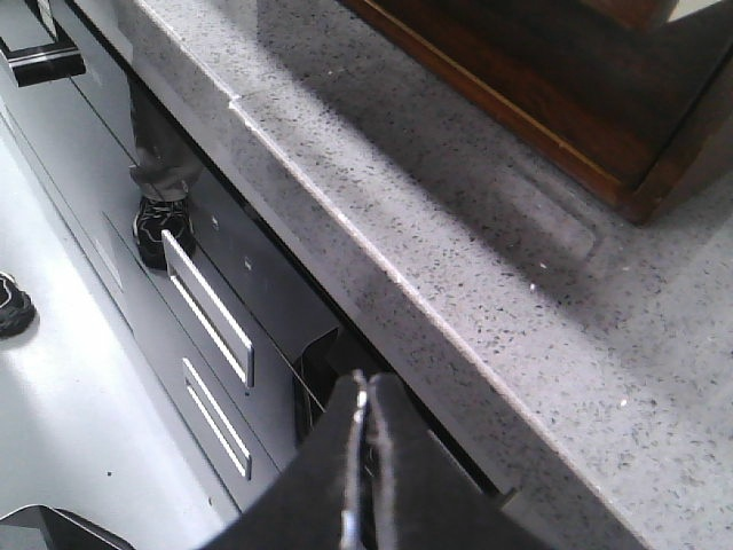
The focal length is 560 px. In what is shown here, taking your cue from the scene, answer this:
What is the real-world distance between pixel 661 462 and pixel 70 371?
104.4cm

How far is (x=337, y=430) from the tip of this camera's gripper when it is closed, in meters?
0.029

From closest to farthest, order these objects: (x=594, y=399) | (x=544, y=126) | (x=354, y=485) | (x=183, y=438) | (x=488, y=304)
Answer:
(x=354, y=485) → (x=594, y=399) → (x=488, y=304) → (x=544, y=126) → (x=183, y=438)

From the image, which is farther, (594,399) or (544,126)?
(544,126)

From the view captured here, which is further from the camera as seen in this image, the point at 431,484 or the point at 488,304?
the point at 488,304

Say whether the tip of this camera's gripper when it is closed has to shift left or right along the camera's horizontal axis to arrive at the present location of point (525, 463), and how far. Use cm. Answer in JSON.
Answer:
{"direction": "right", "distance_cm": 5.4}

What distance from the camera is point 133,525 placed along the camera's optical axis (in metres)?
0.883

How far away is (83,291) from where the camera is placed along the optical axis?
1.112m

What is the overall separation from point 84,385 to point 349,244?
0.930 meters

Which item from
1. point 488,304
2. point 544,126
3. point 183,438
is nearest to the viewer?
point 488,304

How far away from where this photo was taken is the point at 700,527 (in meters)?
0.178

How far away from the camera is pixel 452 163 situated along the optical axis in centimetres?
28.3

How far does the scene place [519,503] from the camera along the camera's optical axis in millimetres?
207

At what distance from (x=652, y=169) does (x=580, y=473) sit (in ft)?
0.466

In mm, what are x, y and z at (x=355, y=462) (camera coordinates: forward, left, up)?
(80, 2, -28)

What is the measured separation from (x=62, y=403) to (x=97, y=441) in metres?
0.098

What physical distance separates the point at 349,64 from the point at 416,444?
0.282 metres

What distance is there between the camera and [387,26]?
0.349m

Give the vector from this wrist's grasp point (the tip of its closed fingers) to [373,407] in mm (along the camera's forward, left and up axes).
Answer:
(-20, 0, 7)

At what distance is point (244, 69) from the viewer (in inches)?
12.18

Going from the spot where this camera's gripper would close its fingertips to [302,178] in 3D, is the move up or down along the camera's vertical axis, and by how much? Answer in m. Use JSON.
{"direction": "up", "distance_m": 0.071}

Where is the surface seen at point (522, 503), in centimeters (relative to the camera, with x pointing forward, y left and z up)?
(20.9, -5.6, -8.9)

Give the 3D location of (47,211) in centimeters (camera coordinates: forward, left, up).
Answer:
(122.2, 69.9, 11.1)

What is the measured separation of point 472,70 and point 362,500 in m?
0.274

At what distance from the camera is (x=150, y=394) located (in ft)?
3.282

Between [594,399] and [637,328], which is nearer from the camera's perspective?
[594,399]

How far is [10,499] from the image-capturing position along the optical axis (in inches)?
34.84
